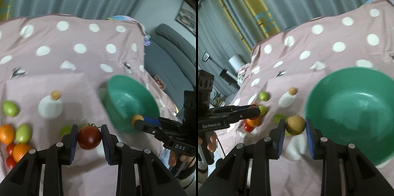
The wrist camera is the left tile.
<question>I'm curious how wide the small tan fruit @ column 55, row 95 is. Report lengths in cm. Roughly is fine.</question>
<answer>It measures about 3 centimetres.</answer>
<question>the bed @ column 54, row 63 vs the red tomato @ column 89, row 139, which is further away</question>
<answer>Farther: the bed</answer>
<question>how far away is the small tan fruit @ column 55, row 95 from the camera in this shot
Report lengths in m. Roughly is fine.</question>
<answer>Somewhere near 0.24 metres.</answer>
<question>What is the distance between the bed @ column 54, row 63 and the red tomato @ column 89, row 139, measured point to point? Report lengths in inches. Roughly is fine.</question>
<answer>It's about 14 inches.</answer>
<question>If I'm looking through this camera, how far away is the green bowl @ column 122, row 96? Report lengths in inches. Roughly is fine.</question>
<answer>Looks like 13 inches.</answer>
